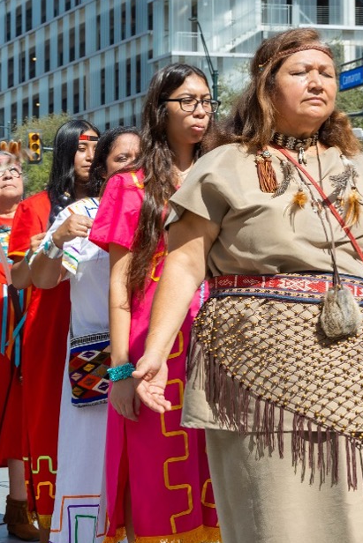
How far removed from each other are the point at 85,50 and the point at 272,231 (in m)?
73.2

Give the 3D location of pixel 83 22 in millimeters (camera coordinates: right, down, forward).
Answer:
(-6030, -15347, 75266)

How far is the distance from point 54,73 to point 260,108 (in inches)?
3019

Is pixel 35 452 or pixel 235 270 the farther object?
pixel 35 452

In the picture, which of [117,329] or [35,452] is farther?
[35,452]

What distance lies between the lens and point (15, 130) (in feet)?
240

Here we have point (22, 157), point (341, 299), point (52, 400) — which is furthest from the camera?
point (22, 157)

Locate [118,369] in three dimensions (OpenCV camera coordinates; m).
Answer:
(-0.21, 0.33, 4.14)

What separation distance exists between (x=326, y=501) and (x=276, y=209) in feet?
2.73

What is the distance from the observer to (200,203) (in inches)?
140

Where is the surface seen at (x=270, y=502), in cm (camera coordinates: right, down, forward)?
(25, 65, 347)

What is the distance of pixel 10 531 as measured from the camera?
646 centimetres

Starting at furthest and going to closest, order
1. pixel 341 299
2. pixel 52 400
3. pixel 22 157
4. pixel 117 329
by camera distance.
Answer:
1. pixel 22 157
2. pixel 52 400
3. pixel 117 329
4. pixel 341 299

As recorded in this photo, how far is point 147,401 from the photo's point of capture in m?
3.54

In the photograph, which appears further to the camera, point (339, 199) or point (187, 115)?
point (187, 115)

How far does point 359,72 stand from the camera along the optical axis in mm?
20542

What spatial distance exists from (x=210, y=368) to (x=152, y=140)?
119cm

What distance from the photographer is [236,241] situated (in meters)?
3.55

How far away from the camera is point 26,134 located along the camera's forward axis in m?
64.5

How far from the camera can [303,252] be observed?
3.48 m

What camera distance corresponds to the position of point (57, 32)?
78.8 metres

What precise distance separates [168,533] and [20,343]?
6.77ft

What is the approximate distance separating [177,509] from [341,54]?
45.7m
